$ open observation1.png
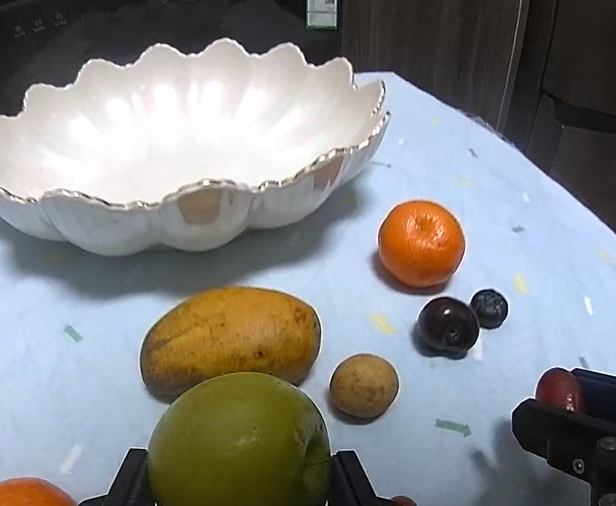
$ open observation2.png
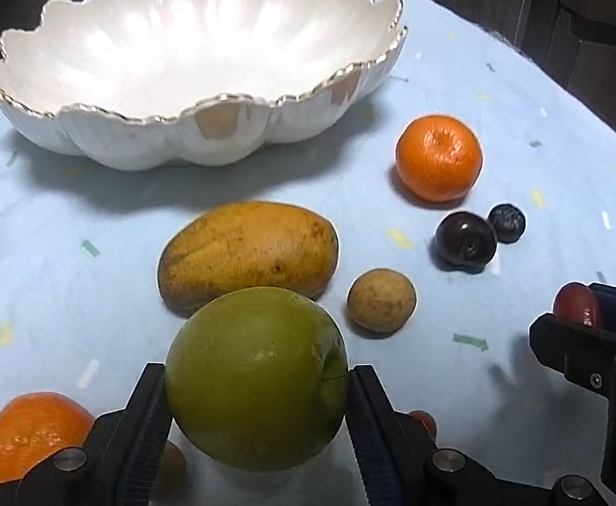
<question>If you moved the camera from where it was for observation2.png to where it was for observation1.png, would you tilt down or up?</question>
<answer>up</answer>
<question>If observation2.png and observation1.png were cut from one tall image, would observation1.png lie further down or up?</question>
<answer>up</answer>
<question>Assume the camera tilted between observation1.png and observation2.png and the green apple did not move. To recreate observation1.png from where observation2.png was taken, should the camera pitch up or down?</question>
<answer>up</answer>
